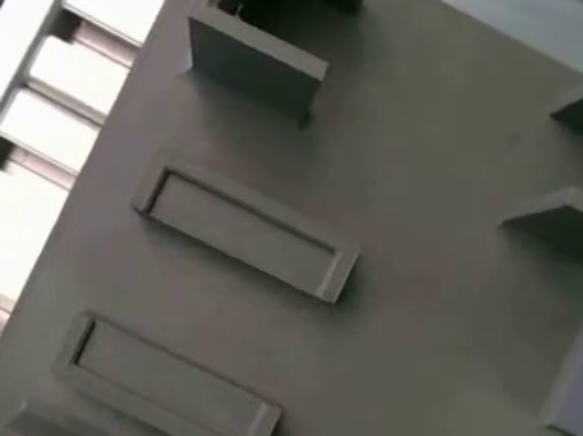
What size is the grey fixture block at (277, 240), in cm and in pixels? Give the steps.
True size ≈ 5.6 cm
Edge pixels: (149, 179), (349, 275)
Size in the image = √((349 - 149)² + (275 - 179)²) = 222 px
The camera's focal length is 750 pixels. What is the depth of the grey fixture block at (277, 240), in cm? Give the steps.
Distance from the camera = focal length · true size / size in the image = 750 · 5.6 / 222 = 18.9 cm
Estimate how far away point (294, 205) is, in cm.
20.1
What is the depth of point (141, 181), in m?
0.190
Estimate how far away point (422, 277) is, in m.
0.202
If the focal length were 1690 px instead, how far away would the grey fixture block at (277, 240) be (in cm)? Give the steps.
Distance from the camera = focal length · true size / size in the image = 1690 · 5.6 / 222 = 42.6 cm
